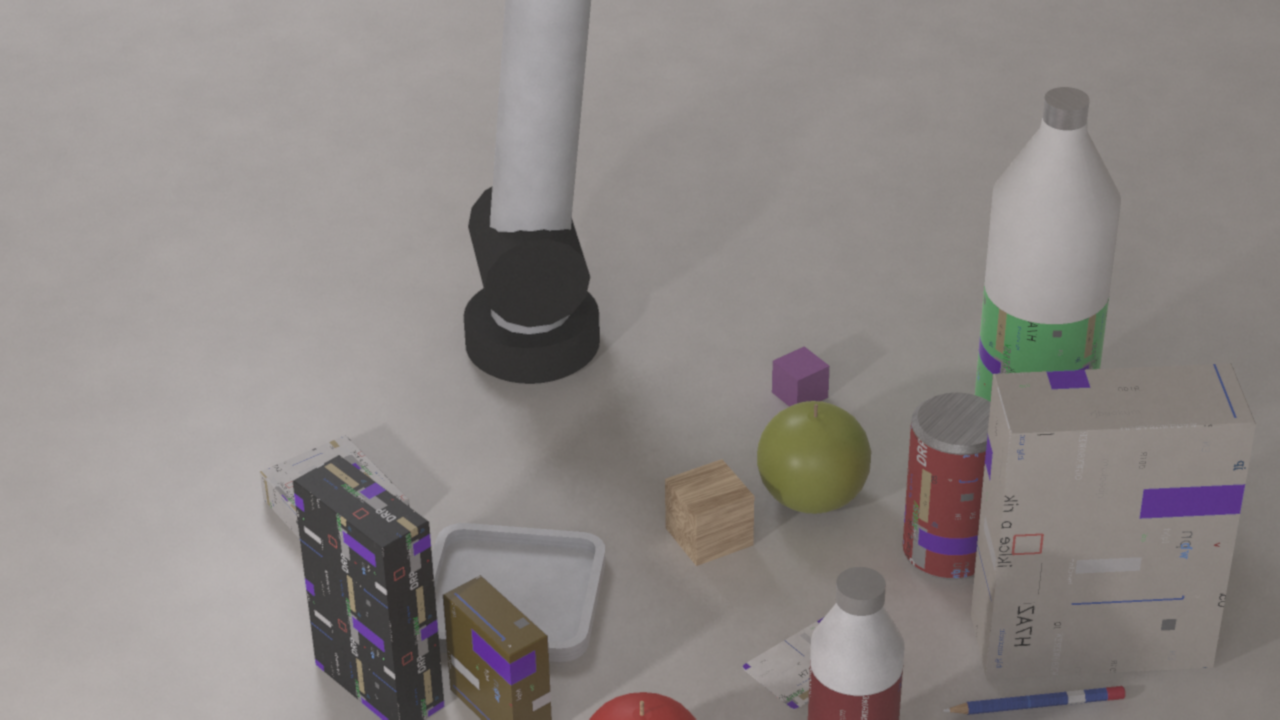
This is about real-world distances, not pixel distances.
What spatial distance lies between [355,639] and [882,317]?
22.71 inches

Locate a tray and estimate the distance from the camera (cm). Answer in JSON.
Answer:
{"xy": [527, 577], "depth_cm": 176.2}

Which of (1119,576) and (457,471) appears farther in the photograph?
(457,471)

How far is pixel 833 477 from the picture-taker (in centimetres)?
177.1

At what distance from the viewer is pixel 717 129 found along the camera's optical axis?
2236mm

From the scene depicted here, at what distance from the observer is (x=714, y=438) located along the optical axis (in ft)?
6.19

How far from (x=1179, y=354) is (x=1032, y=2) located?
0.56 meters

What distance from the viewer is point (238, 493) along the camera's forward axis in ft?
6.05

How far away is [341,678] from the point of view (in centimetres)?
167.6

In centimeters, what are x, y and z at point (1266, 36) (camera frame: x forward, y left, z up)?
(235.5, -59.0, 30.5)

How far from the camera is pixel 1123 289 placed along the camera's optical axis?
203.4cm

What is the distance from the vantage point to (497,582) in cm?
175.8

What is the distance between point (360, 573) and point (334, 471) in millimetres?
70

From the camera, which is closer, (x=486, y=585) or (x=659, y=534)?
(x=486, y=585)

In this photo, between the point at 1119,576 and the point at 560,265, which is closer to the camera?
the point at 1119,576

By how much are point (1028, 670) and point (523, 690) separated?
1.126 feet

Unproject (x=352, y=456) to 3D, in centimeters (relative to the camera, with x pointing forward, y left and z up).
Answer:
(183.2, 21.1, -7.1)

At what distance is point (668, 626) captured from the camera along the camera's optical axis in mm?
1725
